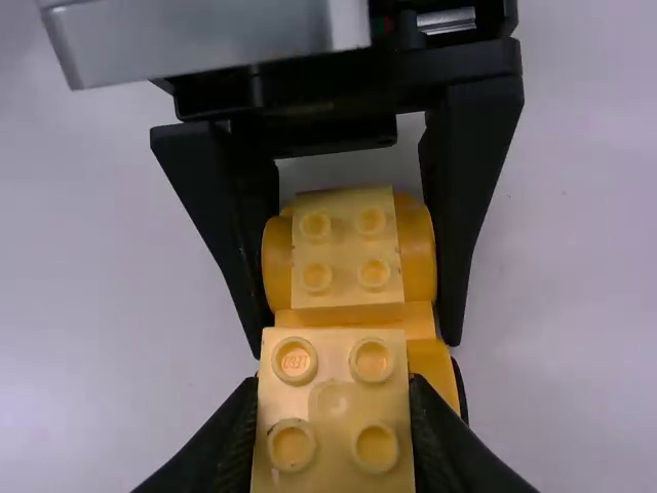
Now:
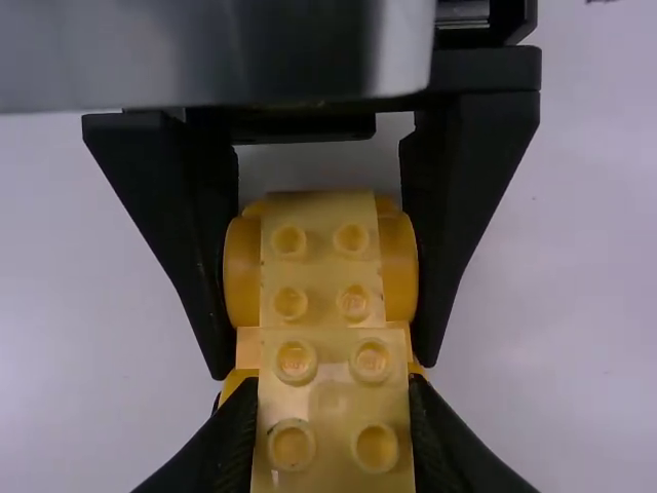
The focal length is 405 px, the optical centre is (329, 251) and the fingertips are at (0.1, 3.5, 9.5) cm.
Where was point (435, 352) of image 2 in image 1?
[458, 331]
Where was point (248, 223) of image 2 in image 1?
[284, 219]
